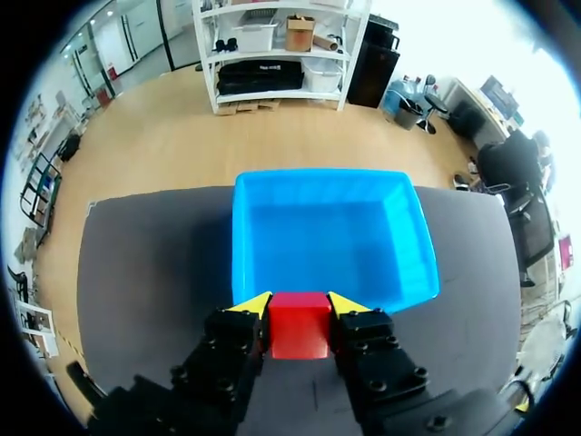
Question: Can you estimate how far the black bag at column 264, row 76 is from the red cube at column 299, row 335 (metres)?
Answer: 1.625 m.

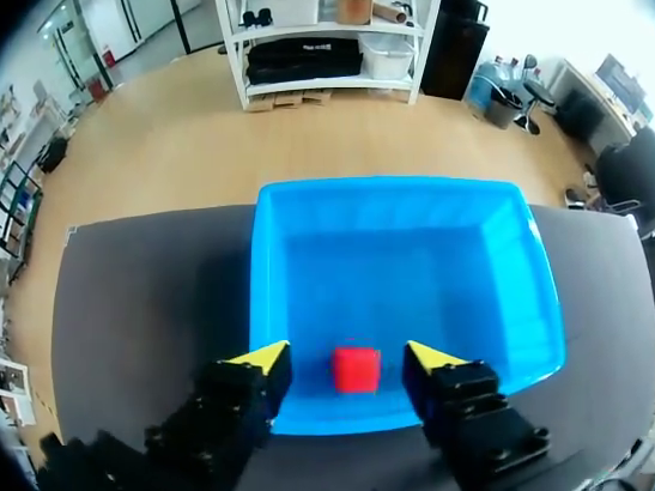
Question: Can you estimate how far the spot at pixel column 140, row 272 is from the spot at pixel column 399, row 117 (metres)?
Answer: 1.479 m.

